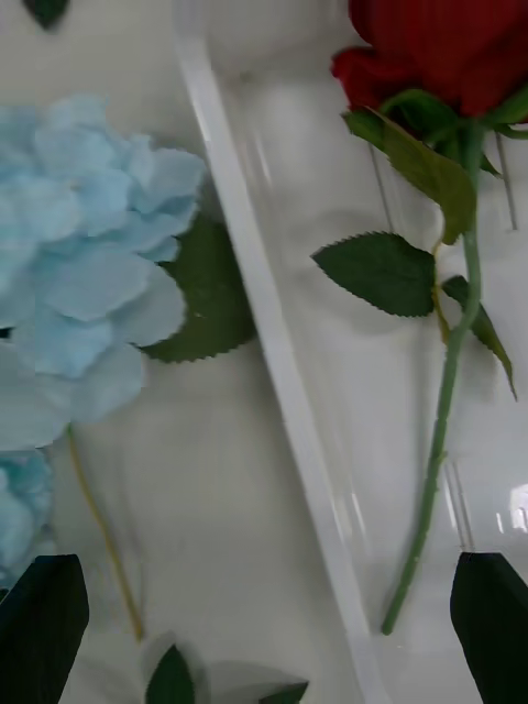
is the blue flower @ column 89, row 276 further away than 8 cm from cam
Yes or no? Yes.
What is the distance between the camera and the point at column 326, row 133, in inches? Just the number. 7.7
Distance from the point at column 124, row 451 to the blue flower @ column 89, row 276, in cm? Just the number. 13.2
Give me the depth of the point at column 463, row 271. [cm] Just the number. 19.3
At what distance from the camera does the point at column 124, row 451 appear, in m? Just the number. 0.260
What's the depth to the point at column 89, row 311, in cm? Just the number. 15.9
